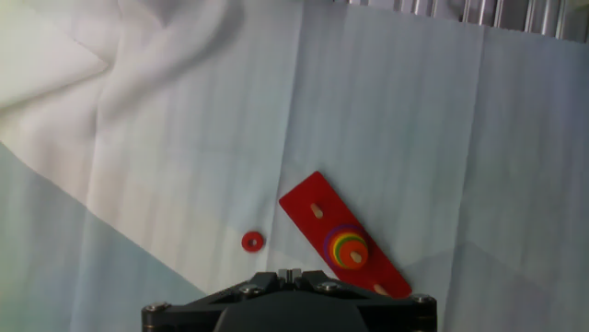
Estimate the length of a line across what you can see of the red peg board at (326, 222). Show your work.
Real size ≈ 14.3 cm
Edges: (298, 186), (375, 284)
Size in pixels = √((375 − 298)² + (284 − 186)²) = 125 px
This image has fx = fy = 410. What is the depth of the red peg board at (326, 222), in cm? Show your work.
Depth = focal length × real size ÷ size in pixels = 410 × 14.3 ÷ 125 = 46.9 cm
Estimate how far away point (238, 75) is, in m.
0.475
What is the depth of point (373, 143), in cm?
48.3
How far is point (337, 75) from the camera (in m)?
0.482
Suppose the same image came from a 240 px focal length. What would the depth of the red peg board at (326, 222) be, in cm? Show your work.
Depth = focal length × real size ÷ size in pixels = 240 × 14.3 ÷ 125 = 27.5 cm
